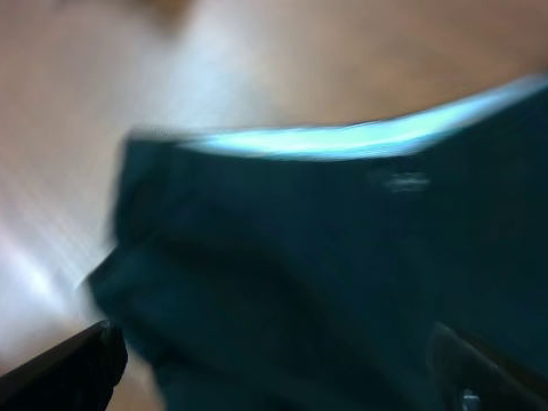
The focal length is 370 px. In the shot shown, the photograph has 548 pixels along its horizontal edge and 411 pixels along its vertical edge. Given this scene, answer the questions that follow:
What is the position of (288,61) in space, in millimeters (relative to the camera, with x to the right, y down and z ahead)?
(13, -130, 332)

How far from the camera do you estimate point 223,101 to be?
0.332 metres

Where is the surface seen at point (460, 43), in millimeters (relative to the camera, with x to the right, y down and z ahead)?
(162, -141, 318)

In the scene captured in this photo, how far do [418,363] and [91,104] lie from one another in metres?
0.361

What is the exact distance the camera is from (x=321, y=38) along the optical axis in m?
0.332

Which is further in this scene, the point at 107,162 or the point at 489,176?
the point at 107,162

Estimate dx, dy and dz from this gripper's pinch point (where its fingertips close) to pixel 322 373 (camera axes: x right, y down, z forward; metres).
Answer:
(0.038, 0.098, 0.195)

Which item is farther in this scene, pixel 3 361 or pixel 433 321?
pixel 3 361

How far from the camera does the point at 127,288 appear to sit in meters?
0.313

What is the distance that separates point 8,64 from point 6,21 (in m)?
0.047

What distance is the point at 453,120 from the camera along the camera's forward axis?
30.9cm

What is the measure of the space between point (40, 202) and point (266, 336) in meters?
0.237

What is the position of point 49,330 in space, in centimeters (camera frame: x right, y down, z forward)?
(-19.4, 10.8, 32.0)

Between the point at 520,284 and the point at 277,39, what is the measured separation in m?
0.289

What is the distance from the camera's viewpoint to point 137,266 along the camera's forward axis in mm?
316

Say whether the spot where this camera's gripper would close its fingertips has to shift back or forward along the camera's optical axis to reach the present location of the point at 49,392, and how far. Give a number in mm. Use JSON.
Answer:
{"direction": "back", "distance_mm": 29}

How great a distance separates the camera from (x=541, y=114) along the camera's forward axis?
301mm

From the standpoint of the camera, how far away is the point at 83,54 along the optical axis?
353 millimetres

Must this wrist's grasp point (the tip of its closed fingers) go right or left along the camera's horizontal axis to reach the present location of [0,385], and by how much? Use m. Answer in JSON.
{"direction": "left", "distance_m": 0.045}

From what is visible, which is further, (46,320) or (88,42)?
(88,42)

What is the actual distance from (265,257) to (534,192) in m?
0.224

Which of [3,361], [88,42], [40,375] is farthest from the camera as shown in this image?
[88,42]

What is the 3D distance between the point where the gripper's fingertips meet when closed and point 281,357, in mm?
218

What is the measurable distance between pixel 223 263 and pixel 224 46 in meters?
0.197

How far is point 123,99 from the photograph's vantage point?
34.2 cm

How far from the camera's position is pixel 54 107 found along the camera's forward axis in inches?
13.73

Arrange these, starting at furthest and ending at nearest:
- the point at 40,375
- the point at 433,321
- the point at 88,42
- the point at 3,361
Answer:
the point at 88,42, the point at 3,361, the point at 433,321, the point at 40,375
